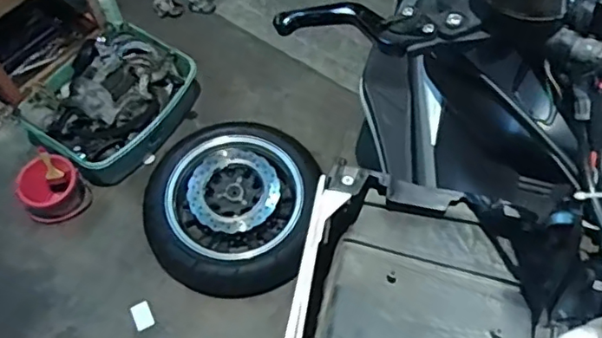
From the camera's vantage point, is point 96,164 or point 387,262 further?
point 96,164

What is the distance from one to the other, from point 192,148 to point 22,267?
55.2cm

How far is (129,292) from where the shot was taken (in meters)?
1.526

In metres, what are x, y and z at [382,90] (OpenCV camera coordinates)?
(0.184, -0.178, 1.293)

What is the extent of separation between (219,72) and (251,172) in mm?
499

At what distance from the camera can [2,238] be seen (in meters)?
1.667

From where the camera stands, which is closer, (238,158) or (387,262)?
(387,262)

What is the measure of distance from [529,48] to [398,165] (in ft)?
2.739

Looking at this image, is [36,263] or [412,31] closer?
[412,31]

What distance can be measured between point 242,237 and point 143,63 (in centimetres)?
58.2

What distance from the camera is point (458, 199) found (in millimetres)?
561

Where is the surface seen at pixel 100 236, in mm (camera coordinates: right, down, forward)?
(-565, 189, 1600)

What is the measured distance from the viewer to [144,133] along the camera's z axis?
158.9cm

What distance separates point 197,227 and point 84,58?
59.3cm

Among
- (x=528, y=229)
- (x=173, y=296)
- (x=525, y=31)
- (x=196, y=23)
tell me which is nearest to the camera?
(x=525, y=31)

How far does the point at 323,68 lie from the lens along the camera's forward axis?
1.941 metres

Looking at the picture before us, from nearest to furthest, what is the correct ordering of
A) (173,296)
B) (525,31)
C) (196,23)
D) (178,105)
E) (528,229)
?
1. (525,31)
2. (528,229)
3. (173,296)
4. (178,105)
5. (196,23)

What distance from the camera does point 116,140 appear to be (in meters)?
1.568

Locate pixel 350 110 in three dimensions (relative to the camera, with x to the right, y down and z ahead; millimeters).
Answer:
(168, -201, 1956)

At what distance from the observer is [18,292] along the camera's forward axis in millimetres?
1511

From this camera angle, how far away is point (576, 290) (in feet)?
1.629

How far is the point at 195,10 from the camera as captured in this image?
202.3 centimetres

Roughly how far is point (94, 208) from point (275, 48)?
0.789 meters
